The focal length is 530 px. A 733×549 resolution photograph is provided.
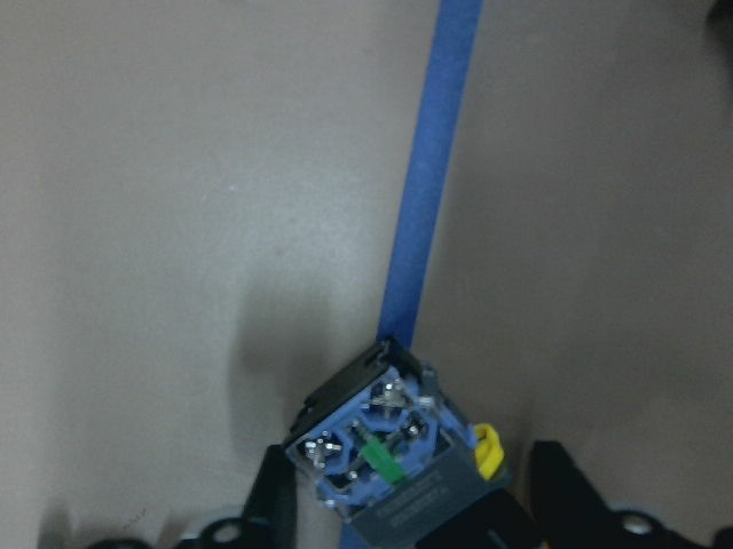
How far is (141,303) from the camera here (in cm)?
14.7

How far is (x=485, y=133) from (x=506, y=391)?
71mm

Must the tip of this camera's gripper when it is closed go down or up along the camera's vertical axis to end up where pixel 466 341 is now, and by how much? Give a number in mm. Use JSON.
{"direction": "up", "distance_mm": 40}

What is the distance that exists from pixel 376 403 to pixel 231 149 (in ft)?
0.243

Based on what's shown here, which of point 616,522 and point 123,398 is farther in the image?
point 123,398

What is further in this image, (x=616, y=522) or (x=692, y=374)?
(x=692, y=374)

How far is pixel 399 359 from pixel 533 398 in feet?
0.147

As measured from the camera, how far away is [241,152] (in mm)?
138

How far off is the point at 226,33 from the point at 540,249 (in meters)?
0.097

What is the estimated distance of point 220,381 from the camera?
0.152 metres

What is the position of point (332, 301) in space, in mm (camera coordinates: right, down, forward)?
(-10, 7, 145)

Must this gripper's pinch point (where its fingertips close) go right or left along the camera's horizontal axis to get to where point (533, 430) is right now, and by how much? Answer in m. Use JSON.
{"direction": "right", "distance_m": 0.034}

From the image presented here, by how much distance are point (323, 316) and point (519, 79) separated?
0.260 ft

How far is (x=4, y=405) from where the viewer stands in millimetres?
156

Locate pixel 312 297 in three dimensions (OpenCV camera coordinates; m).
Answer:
(-0.016, 0.006, 0.145)

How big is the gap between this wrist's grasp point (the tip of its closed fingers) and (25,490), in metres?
0.118

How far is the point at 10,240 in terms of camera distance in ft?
0.476

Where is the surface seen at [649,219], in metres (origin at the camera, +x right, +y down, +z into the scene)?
(0.073, -0.015, 0.138)

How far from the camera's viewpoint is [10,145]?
139 millimetres

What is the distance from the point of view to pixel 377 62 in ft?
0.433

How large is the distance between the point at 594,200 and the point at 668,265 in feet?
0.088

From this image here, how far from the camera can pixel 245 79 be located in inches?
5.27

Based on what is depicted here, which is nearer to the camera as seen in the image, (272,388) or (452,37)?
(452,37)

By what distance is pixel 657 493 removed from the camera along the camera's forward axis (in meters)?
0.154

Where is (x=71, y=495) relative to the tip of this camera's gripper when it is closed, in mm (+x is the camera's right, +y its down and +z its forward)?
(-103, 10, 1)
